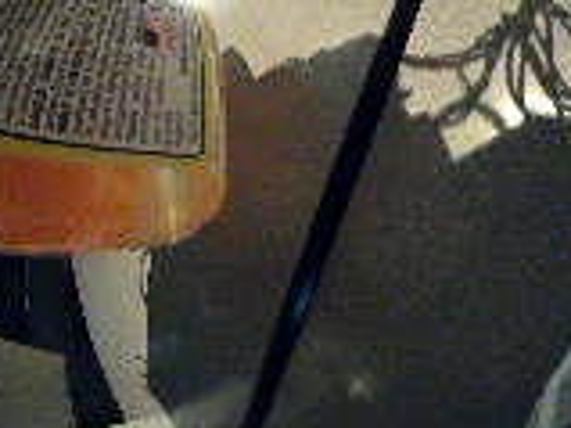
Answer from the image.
camera to pixel (x=224, y=361) distance pls Close to 105 millimetres.
camera to the grey tabletop seen at (x=465, y=285) distance pls Close to 50 millimetres.
camera to pixel (x=429, y=66) distance pls Close to 54 millimetres.
camera to pixel (x=299, y=228) distance pls Close to 77 millimetres.
camera to pixel (x=350, y=134) distance pls Close to 68 millimetres.
camera to pixel (x=149, y=282) distance pls Close to 158 millimetres.
Along the viewing direction, how far away is pixel (x=468, y=120)? 49 millimetres, roughly.
From the camera, how far is pixel (x=285, y=239)? The depth is 81 millimetres.
